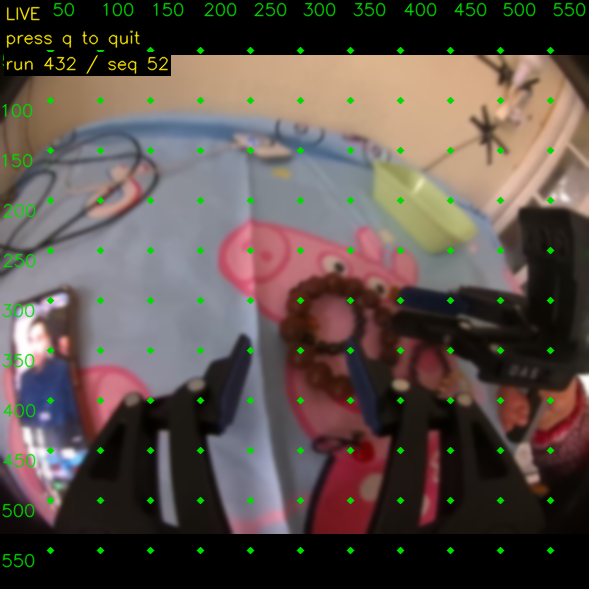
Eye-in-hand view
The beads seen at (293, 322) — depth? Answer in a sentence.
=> The beads seen at (293, 322) sit about 14.4 centimetres away.
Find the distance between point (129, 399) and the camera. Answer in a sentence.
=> The camera is 6.2 centimetres from point (129, 399).
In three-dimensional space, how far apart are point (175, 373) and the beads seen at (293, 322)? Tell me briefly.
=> Roughly 8.1 centimetres in a straight line.
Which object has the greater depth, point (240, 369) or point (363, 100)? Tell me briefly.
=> Looks like point (363, 100).
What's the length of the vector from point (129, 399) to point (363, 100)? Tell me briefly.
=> approx 47.5 centimetres
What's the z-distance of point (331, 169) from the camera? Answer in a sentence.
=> Point (331, 169) sits about 31.9 centimetres away.
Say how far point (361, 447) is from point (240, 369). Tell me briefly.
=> Around 10.2 centimetres.
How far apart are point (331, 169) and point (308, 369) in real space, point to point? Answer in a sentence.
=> I get 30.3 centimetres.
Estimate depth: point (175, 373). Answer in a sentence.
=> It's roughly 11.5 centimetres from the lens.
